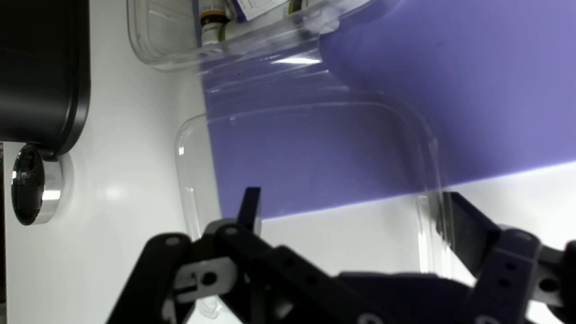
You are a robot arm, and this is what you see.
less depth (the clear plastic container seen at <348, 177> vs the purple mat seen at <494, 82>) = purple mat
